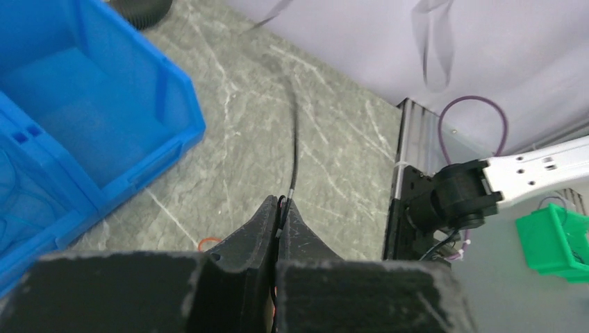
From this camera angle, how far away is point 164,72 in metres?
0.336

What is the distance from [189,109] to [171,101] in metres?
0.030

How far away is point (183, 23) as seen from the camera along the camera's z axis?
0.516m

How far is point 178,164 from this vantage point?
40.2 cm

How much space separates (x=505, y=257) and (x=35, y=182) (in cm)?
75.0

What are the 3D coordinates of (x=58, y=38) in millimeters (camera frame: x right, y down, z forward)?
(-305, -169, 385)

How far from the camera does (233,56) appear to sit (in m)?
0.528

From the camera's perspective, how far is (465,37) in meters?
0.538

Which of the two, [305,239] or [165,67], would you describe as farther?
[165,67]

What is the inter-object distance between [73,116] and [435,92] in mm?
652

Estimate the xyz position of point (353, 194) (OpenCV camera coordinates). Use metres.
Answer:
(0.098, 0.043, 0.495)

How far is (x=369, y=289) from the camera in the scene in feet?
0.104

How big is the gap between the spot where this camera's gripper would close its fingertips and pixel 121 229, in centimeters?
27.5

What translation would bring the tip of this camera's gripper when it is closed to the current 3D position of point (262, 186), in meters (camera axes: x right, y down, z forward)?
(-0.039, 0.009, 0.288)

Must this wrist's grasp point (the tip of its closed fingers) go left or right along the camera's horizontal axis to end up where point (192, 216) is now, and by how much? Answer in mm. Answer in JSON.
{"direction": "left", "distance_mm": 122}

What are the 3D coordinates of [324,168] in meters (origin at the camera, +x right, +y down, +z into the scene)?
(0.050, 0.001, 0.496)

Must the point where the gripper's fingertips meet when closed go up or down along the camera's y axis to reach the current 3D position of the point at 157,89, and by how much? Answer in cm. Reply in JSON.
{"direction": "up", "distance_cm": 11.4}

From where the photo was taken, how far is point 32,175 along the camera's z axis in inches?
12.21

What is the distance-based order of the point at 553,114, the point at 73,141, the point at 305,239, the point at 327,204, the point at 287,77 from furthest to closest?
the point at 553,114 → the point at 287,77 → the point at 327,204 → the point at 73,141 → the point at 305,239

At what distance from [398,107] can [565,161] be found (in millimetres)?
375

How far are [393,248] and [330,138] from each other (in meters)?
0.212

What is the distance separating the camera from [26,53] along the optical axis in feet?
1.199

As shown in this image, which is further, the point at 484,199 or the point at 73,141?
the point at 484,199

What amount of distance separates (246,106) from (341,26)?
10.42 inches

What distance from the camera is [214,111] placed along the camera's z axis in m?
0.461

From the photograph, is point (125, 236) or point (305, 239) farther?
point (125, 236)

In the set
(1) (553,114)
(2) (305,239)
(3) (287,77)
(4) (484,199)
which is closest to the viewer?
(2) (305,239)
